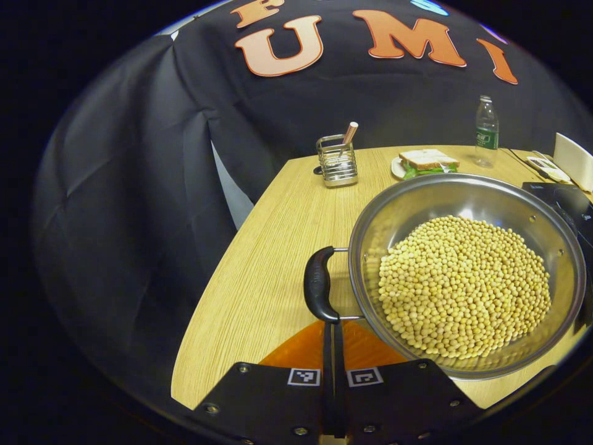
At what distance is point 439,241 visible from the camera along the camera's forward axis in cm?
19.8

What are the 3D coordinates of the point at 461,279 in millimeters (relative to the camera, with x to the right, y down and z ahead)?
(173, 70, 147)

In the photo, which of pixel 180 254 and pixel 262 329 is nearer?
pixel 262 329

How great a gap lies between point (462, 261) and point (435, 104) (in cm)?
61.4

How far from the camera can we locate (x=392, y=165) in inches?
16.43

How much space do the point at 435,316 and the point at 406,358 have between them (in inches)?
3.85

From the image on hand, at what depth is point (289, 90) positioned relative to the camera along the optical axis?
1.859 ft

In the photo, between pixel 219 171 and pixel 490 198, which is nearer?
pixel 490 198

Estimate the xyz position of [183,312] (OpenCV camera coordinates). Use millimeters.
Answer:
(-453, 382, 598)

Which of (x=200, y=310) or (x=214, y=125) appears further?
(x=214, y=125)

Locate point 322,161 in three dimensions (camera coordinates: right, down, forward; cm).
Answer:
(5.1, -14.7, 39.4)

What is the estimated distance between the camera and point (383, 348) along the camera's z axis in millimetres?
82

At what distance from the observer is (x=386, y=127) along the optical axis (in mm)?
575

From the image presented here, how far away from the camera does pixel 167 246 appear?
589 millimetres

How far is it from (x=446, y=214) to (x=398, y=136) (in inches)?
20.59

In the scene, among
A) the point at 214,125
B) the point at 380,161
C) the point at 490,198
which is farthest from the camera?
the point at 214,125

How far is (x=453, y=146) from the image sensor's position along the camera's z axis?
46.7 cm

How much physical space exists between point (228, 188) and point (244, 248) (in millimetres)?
548

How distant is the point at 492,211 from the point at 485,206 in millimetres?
15

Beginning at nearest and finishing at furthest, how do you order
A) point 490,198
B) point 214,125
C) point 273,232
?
point 490,198 < point 273,232 < point 214,125

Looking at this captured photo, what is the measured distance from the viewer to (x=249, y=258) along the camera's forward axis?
0.991ft

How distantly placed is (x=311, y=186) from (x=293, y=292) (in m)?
0.290

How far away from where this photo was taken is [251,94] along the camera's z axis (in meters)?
0.605
